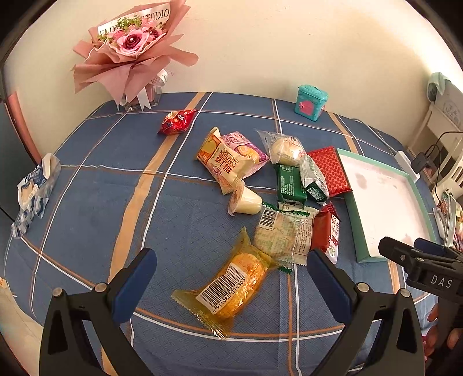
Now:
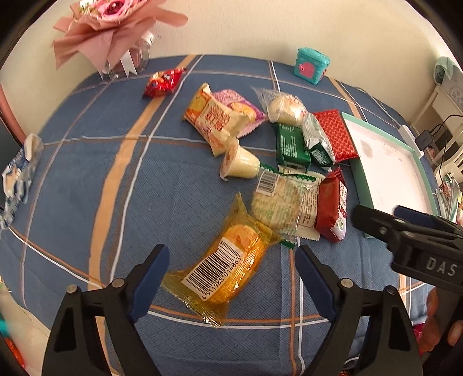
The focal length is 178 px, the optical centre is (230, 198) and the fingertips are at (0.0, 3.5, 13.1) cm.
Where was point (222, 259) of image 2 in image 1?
[229, 280]
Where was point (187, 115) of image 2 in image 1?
[199, 156]
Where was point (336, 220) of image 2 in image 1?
[327, 248]
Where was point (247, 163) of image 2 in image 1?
[252, 201]
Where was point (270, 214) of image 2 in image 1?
[270, 245]
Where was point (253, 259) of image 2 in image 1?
[255, 280]
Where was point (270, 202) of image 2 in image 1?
[270, 235]
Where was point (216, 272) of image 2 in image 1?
[224, 290]
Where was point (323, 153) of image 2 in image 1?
[317, 190]
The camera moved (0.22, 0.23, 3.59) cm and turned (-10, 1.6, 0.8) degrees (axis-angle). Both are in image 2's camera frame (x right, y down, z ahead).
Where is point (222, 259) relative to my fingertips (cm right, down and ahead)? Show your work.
Same point in image 1: (229, 280)
Lens distortion: too large to triangulate
Depth by eye ≈ 12.5 cm
Right of the camera ≈ -0.6 cm
Down from the camera ≈ 4.5 cm
Offset = (right, down, depth) - fingertips = (-0.6, 4.5, 12.5) - (0.0, 3.5, 13.1) = (-0.6, 1.0, -0.6) cm
Is that point where the fingertips would close? yes
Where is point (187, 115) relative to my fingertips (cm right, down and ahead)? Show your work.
Same point in image 1: (199, 156)
Lens distortion: too large to triangulate
Depth by eye ≈ 23.2 cm
Right of the camera ≈ -6.3 cm
Down from the camera ≈ -12.1 cm
Offset = (right, down, depth) - fingertips = (-6.3, -12.1, 23.2) - (0.0, 3.5, 13.1) = (-6.3, -15.6, 10.1) cm
Is that point where the fingertips would close? no
